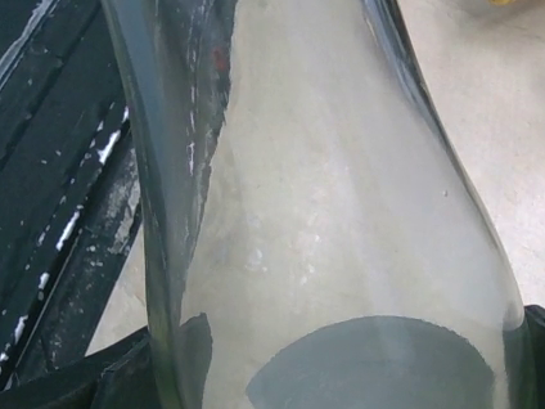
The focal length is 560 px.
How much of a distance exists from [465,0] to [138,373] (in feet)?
1.121

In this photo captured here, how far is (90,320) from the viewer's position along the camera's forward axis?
0.259 metres

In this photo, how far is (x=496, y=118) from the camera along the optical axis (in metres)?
0.323

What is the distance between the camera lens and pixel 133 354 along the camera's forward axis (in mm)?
108

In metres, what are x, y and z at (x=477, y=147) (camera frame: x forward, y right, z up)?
(0.314, 0.120, 0.034)

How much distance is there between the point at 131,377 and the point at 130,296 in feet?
0.542

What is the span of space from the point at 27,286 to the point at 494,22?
312 mm

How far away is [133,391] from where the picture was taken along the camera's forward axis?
0.342ft

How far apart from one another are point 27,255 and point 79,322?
0.123ft

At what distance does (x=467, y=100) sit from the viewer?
1.070 feet

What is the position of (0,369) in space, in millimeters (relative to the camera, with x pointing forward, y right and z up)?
(247, -107, -66)

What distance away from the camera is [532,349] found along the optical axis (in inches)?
4.83

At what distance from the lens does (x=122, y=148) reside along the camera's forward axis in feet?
0.958

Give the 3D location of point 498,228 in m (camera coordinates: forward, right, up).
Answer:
(0.294, 0.124, -0.013)

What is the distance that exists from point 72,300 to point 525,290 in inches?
8.64

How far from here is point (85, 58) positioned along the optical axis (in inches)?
12.07

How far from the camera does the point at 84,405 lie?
3.50 inches
